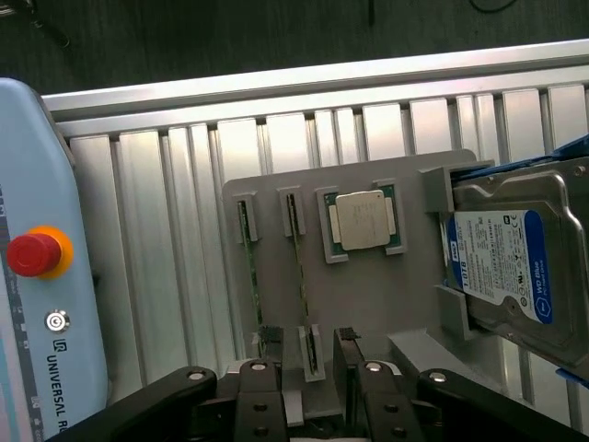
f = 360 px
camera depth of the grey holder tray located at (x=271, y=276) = 0.29 metres
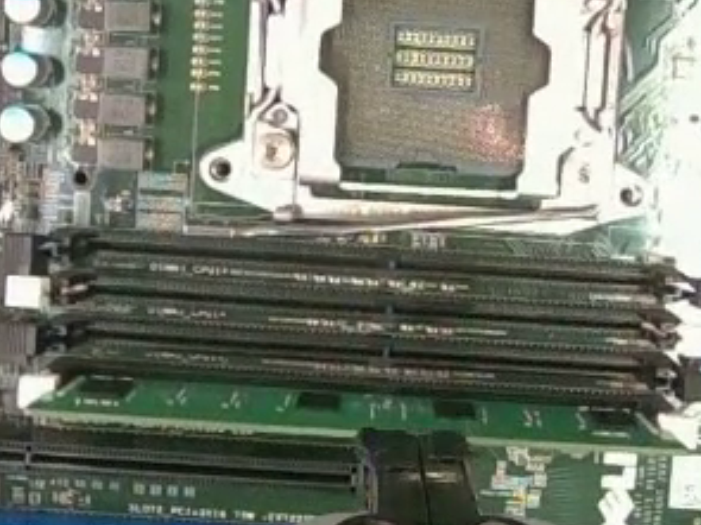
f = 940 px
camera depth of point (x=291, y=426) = 0.19 metres
